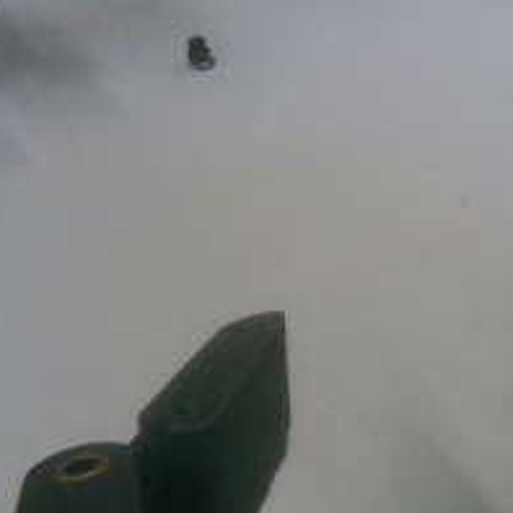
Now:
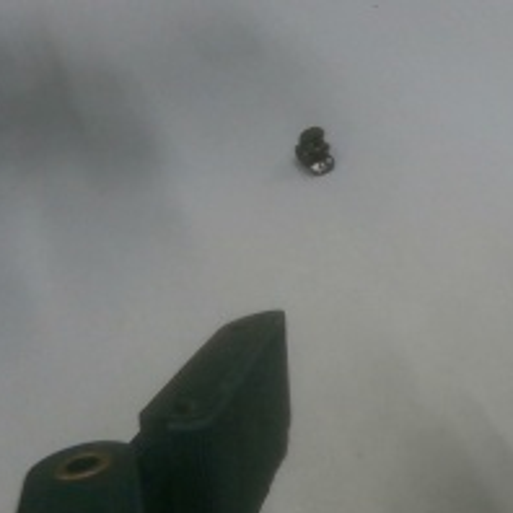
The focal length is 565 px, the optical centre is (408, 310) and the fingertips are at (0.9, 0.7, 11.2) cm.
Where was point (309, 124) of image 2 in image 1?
[193, 34]
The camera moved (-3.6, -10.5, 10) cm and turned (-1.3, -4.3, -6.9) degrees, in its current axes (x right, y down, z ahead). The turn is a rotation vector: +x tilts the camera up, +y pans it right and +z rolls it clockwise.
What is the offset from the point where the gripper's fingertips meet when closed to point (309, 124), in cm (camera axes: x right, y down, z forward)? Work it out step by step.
In image 1: (193, 34)
Lens distortion: small
With the camera's turn undone = (193, 34) rotated by (1.3, 4.3, 6.9) degrees = (273, 3)
Shift in y = 3 − 124 = -121 px
Pixels from centre = 3 − 310 = -307 px
Depth = (focal length × move down − pixels from centre × move ahead) ÷ shift = (565 × (-10.5) − (-307) × 10) ÷ (-121) = (-5932.5 − (-3070)) ÷ (-121) = -2862.5 ÷ (-121) = 23.7 cm
Right of the camera = (x − centre x) × depth ÷ focal length = (309 − 408) × 23.7 ÷ 565 = -4.2 cm
Down from the camera = (y − centre y) × depth ÷ focal length = (124 − 310) × 23.7 ÷ 565 = -7.8 cm
From the fingertips = (right, down, depth) − fingertips = (-4.2, -7.8, 23.7) − (0.9, 0.7, 11.2) = (-5.1, -8.5, 12.5) cm
If I closed now, would that point be between the fingertips? no
